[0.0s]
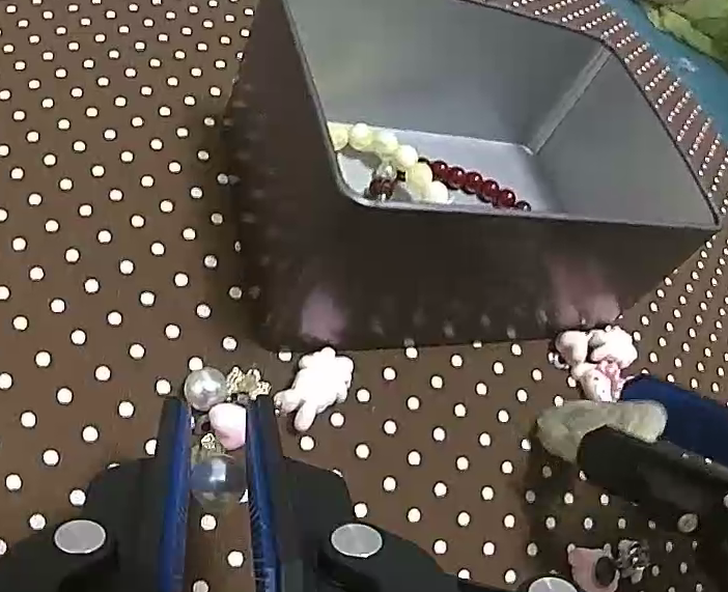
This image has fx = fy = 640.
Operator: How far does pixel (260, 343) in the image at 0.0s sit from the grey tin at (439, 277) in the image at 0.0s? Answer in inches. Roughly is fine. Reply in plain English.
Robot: A string stretched from the grey tin at (439, 277) in the image at 0.0s to pixel (260, 343) in the image at 0.0s would measure 2 inches.
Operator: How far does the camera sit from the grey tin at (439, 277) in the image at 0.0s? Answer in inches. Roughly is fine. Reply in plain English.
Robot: The photo places the grey tin at (439, 277) in the image at 0.0s at a depth of 7 inches.
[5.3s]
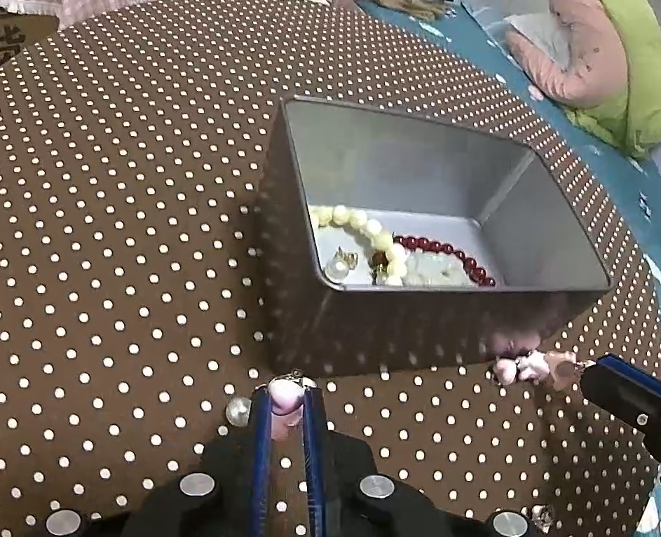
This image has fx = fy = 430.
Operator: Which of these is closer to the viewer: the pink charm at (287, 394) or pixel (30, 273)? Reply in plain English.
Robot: In the comparison between the pink charm at (287, 394) and pixel (30, 273), the closer to the camera is the pink charm at (287, 394).
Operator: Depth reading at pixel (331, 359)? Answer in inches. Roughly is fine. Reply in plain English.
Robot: From where the picture was taken, pixel (331, 359) is about 6 inches away.
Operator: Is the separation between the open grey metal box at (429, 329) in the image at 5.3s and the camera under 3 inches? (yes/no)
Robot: no
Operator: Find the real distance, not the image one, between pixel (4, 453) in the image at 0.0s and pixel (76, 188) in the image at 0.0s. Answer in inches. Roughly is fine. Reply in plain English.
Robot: A string stretched from pixel (4, 453) in the image at 0.0s to pixel (76, 188) in the image at 0.0s would measure 4 inches.
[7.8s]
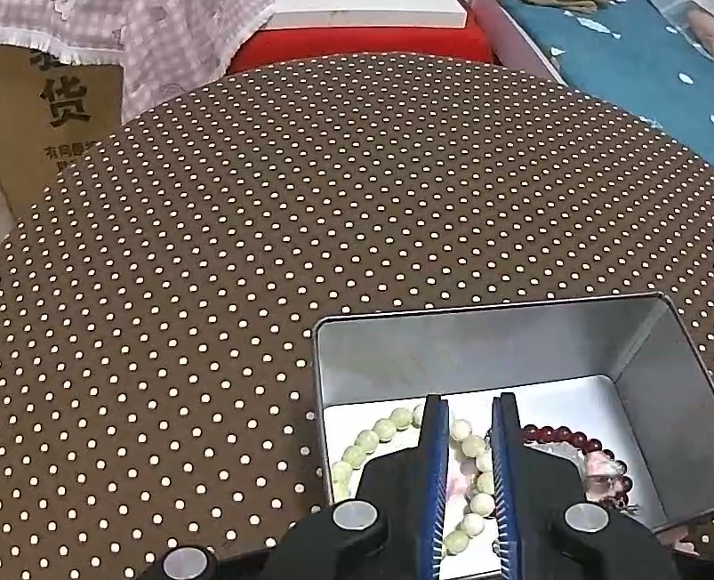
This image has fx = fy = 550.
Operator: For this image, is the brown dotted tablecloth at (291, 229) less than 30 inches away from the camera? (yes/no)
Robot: yes
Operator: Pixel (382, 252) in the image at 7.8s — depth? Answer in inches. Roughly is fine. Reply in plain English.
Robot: The depth at pixel (382, 252) in the image at 7.8s is 12 inches.
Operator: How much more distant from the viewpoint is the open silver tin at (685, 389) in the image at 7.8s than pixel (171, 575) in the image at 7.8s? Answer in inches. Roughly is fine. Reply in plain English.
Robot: The front-to-back separation from pixel (171, 575) in the image at 7.8s back to the open silver tin at (685, 389) in the image at 7.8s is 5 inches.
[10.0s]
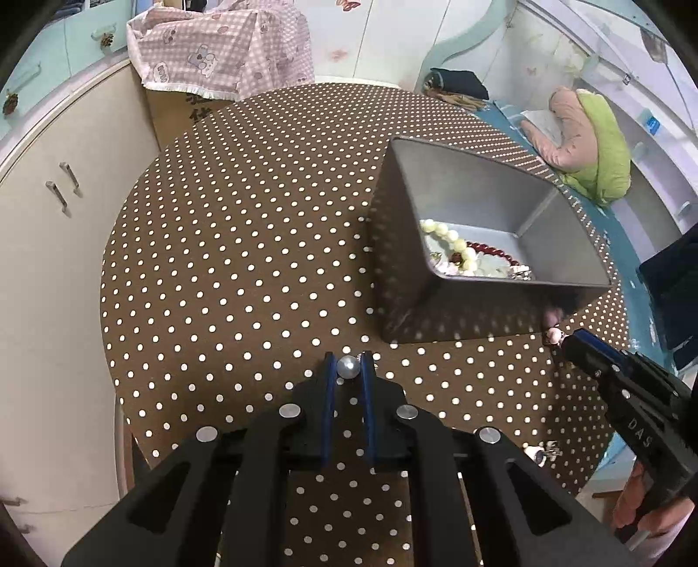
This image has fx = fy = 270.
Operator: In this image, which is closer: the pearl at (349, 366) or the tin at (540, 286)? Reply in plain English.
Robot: Out of the pearl at (349, 366) and the tin at (540, 286), closest to the camera is the tin.
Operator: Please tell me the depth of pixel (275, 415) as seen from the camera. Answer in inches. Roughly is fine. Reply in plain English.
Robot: Pixel (275, 415) appears at a camera distance of 3 inches.
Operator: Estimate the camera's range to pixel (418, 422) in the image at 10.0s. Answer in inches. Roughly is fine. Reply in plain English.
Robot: From where the picture was taken, pixel (418, 422) in the image at 10.0s is about 3 inches away.
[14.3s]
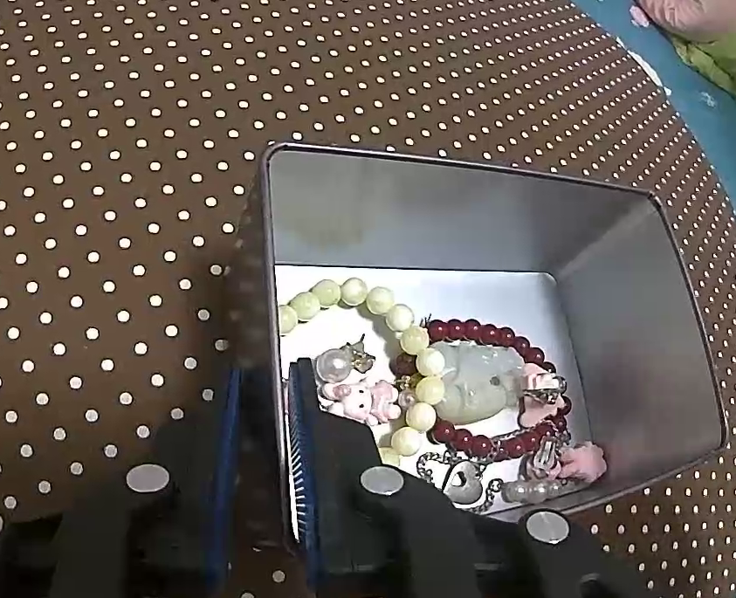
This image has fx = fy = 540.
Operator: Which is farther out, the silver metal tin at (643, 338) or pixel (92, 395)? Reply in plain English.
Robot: Of the silver metal tin at (643, 338) and pixel (92, 395), the more remote from the camera is the silver metal tin at (643, 338).
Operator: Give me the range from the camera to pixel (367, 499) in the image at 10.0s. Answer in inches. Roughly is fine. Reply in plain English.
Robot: Pixel (367, 499) in the image at 10.0s lies at roughly 4 inches from the camera.
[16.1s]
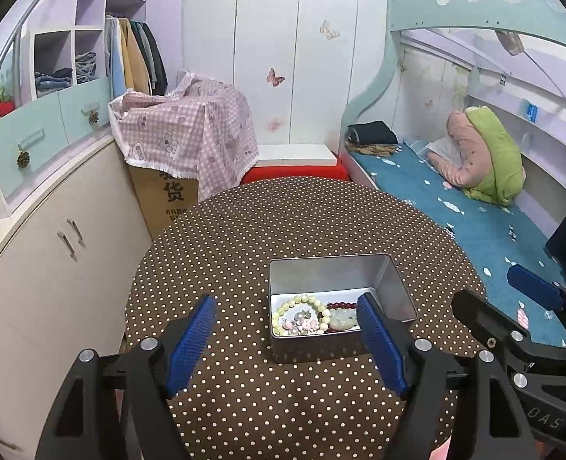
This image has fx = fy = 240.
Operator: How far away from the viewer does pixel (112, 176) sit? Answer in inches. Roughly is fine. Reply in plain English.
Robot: In camera coordinates, pixel (112, 176) has a depth of 33 inches.
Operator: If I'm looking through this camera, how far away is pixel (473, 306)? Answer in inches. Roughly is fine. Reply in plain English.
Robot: Measured from the camera, pixel (473, 306) is 4 inches away.
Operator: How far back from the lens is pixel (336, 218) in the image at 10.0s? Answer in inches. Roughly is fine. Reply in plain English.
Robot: The depth at pixel (336, 218) in the image at 10.0s is 7 inches.
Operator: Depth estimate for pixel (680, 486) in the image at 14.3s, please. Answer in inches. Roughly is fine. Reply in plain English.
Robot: Pixel (680, 486) in the image at 14.3s lies at roughly 9 inches from the camera.
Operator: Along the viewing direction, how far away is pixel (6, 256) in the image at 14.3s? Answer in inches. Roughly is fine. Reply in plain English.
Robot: The z-distance from the camera to pixel (6, 256) in the image at 14.3s is 6 inches.
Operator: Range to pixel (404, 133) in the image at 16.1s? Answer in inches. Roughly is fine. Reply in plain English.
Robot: The distance between the lens and pixel (404, 133) in the image at 16.1s is 65 inches.
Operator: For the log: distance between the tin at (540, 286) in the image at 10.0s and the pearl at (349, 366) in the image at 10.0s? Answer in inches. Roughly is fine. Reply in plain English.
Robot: The real-world distance between the tin at (540, 286) in the image at 10.0s and the pearl at (349, 366) in the image at 10.0s is approximately 4 inches.
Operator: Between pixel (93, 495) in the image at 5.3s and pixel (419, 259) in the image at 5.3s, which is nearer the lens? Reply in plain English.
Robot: Checking pixel (419, 259) in the image at 5.3s against pixel (93, 495) in the image at 5.3s, the one with less depth is pixel (93, 495) in the image at 5.3s.
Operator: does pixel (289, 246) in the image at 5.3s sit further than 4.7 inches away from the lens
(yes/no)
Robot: yes
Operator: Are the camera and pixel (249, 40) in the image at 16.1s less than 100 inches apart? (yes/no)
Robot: yes
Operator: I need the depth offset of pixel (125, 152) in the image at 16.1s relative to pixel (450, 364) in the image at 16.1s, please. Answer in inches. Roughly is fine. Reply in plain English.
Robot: The difference in camera distance, pixel (125, 152) in the image at 16.1s minus pixel (450, 364) in the image at 16.1s, is 31 inches.
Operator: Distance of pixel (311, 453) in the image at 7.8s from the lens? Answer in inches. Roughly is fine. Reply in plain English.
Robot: Pixel (311, 453) in the image at 7.8s has a depth from the camera of 9 inches.
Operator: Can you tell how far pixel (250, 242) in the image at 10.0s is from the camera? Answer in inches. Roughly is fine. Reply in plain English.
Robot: The depth at pixel (250, 242) in the image at 10.0s is 7 inches.
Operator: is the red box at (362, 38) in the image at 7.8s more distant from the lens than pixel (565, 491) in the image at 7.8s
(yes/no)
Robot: yes
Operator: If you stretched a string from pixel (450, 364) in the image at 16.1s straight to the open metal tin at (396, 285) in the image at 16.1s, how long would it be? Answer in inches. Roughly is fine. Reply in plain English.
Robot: The distance of pixel (450, 364) in the image at 16.1s from the open metal tin at (396, 285) in the image at 16.1s is about 8 inches.
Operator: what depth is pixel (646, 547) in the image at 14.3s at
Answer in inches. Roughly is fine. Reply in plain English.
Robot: The estimated depth of pixel (646, 547) in the image at 14.3s from the camera is 8 inches.
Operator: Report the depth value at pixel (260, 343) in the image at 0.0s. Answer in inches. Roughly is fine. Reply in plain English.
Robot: From the lens, pixel (260, 343) in the image at 0.0s is about 7 inches away.
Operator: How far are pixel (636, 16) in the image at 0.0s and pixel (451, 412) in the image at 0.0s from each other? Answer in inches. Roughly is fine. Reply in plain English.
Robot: The segment joining pixel (636, 16) in the image at 0.0s and pixel (451, 412) in the image at 0.0s has a length of 56 inches.
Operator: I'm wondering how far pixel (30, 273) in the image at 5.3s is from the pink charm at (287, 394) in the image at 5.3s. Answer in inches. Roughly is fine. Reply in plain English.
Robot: The distance separating the pink charm at (287, 394) in the image at 5.3s and pixel (30, 273) in the image at 5.3s is roughly 5 inches.
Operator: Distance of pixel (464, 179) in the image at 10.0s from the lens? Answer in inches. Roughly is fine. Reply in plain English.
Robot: The estimated depth of pixel (464, 179) in the image at 10.0s from the camera is 6 inches.
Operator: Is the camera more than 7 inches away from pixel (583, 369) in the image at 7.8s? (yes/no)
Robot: yes
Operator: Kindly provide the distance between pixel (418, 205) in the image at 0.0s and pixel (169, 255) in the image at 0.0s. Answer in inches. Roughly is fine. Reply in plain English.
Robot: The distance separating pixel (418, 205) in the image at 0.0s and pixel (169, 255) in the image at 0.0s is roughly 3 inches.
